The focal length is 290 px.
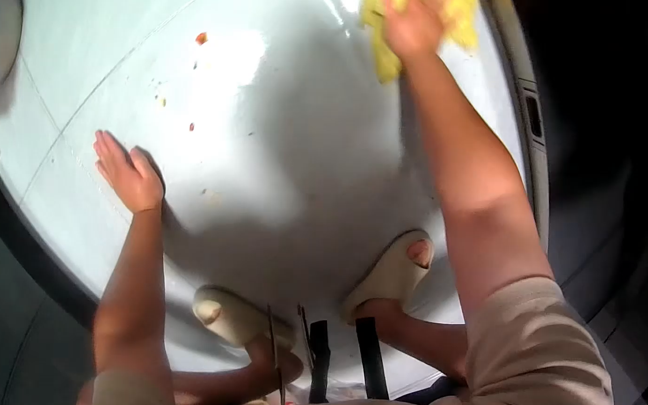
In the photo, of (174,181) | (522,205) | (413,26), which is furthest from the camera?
(174,181)

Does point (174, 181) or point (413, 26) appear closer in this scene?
point (413, 26)

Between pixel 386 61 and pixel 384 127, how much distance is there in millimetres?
101

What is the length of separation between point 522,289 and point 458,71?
14.76 inches

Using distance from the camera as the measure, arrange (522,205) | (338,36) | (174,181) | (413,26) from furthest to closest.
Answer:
(174,181)
(338,36)
(413,26)
(522,205)

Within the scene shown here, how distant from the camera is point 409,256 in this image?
1.711ft

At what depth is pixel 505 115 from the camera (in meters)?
0.444

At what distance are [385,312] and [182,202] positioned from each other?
41.2cm

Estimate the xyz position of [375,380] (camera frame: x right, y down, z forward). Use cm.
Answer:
(7.4, 27.2, 37.0)

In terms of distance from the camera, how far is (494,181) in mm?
242

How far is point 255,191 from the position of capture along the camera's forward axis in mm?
444

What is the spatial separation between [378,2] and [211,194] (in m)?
0.380

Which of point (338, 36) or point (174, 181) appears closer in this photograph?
point (338, 36)

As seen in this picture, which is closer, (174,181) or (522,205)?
(522,205)

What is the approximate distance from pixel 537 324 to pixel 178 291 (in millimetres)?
580

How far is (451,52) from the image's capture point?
15.04 inches

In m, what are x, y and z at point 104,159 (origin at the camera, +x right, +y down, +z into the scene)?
(-0.351, -0.058, 0.358)

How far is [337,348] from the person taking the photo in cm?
84.4

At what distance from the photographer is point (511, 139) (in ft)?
1.538

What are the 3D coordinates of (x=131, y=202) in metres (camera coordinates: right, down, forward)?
(-0.294, 0.007, 0.370)

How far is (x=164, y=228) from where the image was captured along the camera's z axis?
45.2cm

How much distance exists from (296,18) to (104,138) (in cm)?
34.6

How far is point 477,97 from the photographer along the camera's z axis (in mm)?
430
